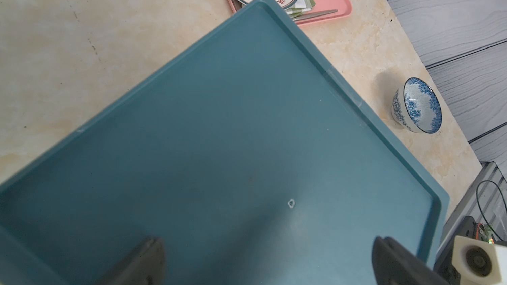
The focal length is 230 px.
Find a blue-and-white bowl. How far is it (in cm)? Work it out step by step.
Location: (420, 114)
Opposite edges: (398, 89), (438, 129)
Size in the image = √((438 − 398)² + (129 − 89)²) = 57 px
Physical size ≈ 12.1 cm
Depth = focal length × physical size / size in the image = 230 × 12.1 / 57 = 48.8 cm
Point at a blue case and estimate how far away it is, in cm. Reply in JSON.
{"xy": [245, 129], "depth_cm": 13.7}
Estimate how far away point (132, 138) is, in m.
0.118
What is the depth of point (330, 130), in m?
0.150
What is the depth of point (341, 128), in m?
0.153
